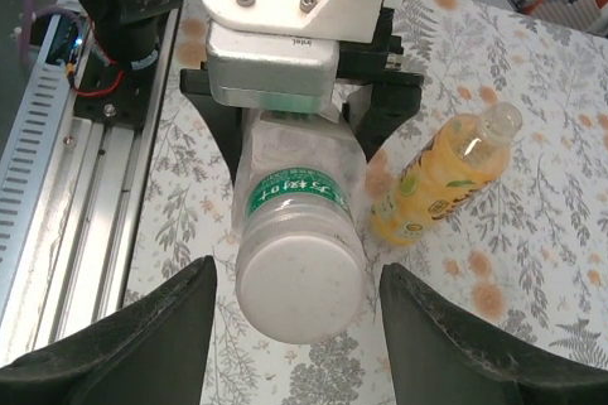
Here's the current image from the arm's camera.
Horizontal direction for moving the amber bottle @ x=445, y=176 to the white cap @ x=298, y=287? (left/right)
Left

Thinking about the white cap @ x=298, y=287, would the amber bottle @ x=445, y=176 need to go farther away from the camera or closer to the camera to end up in the same spot?
Closer

Image-space vertical direction needed to move the white cap @ x=298, y=287 onto the amber bottle @ x=445, y=176: up or down?
Up

